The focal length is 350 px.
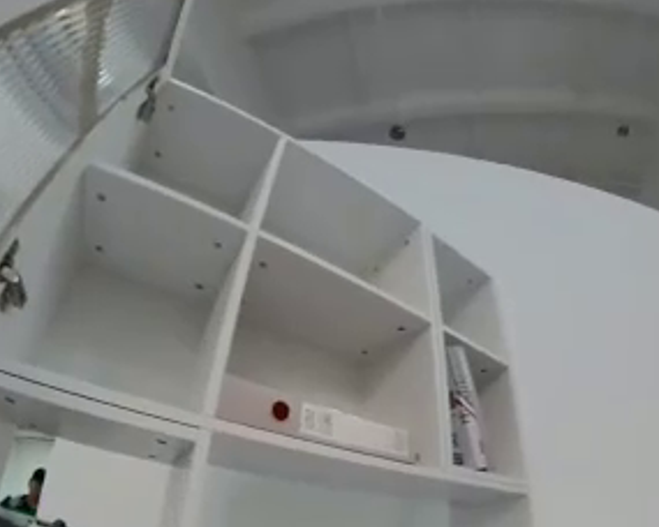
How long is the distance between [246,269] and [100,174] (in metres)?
0.265

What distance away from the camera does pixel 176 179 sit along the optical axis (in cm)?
86.6

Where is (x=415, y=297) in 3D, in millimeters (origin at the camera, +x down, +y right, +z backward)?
(72, 198, -806)

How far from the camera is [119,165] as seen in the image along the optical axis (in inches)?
25.36

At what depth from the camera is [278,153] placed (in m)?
0.739

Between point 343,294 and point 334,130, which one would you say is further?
point 334,130

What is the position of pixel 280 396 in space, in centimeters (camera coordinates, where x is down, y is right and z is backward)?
(16.8, -6.4, -42.5)

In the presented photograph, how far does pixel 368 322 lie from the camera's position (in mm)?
722

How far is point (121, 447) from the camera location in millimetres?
394

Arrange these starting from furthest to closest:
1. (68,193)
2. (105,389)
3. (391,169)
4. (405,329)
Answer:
(391,169)
(405,329)
(68,193)
(105,389)

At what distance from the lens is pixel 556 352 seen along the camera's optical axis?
94.8 centimetres

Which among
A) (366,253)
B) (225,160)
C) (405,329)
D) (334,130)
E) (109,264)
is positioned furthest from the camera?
(334,130)

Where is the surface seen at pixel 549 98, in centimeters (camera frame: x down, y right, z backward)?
(-236.4, 280.8, -432.0)

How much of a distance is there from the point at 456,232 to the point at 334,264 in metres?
0.694

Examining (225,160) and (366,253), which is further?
(366,253)

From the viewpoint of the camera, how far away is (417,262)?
0.869 meters

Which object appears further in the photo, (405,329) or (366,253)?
(366,253)

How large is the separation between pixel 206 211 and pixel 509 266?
1.135 metres

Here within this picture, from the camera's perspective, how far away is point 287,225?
96.1cm

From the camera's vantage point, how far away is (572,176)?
487.4 cm

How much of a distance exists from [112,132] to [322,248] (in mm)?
601

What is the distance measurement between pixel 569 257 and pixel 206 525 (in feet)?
5.085

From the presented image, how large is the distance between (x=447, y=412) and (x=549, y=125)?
527.4 centimetres
